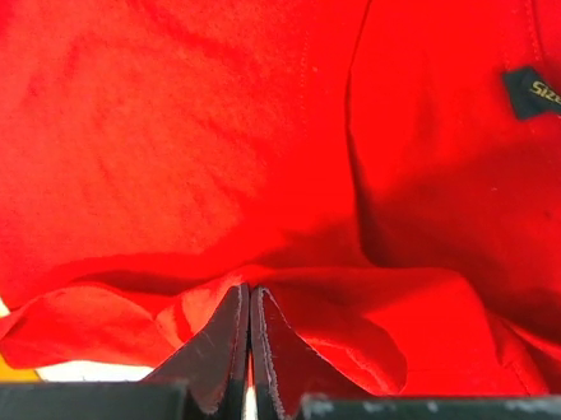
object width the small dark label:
1.2 cm.
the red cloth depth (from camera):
26.9 cm.
